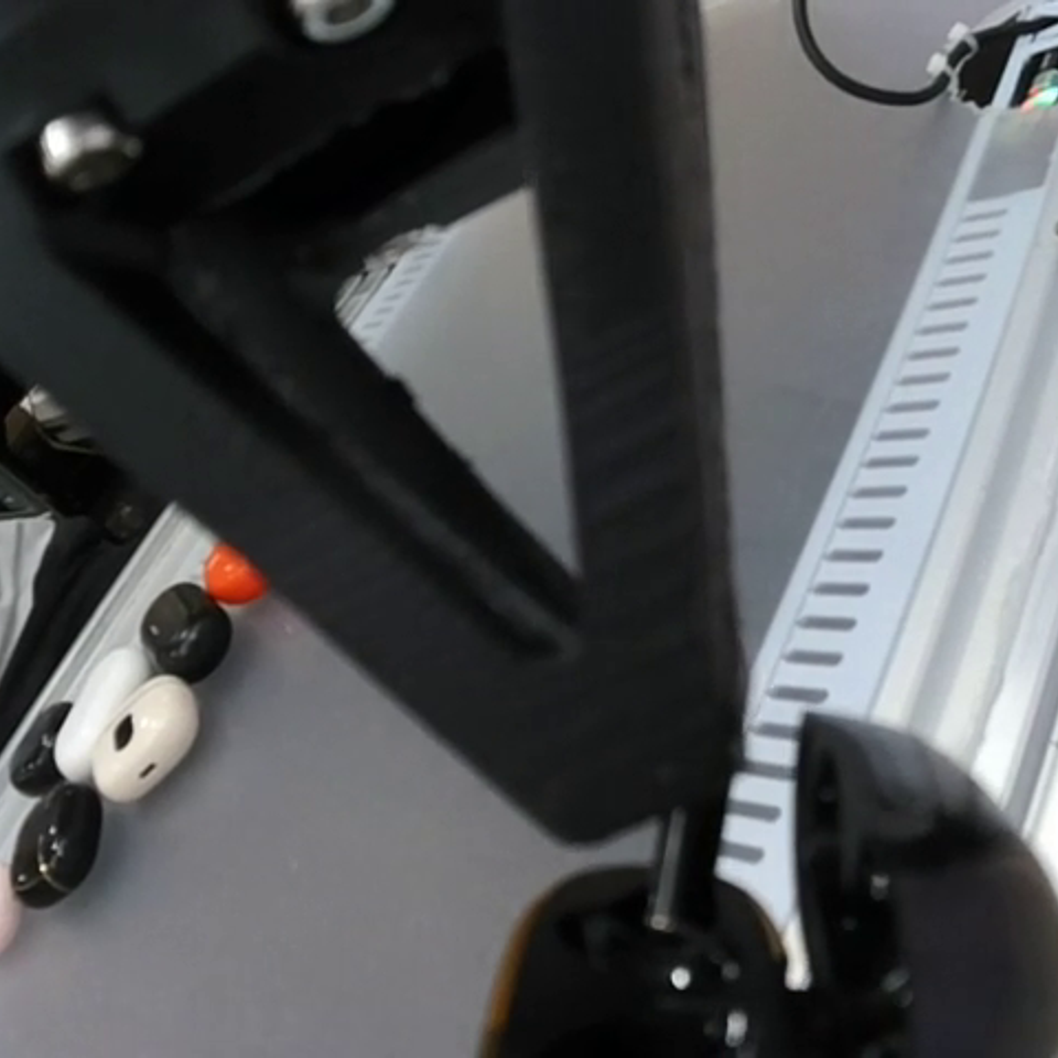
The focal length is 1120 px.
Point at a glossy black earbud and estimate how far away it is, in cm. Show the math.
Location: (184, 622)
Edge pixels: (155, 664), (215, 604)
Apparent span = √((215 - 155)² + (664 - 604)²) = 85 px
Real span ≈ 3.7 cm
Depth = focal length · real span / apparent span = 1120 · 3.7 / 85 = 48.8 cm
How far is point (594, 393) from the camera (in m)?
0.074
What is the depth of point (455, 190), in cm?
10.7
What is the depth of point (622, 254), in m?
0.071
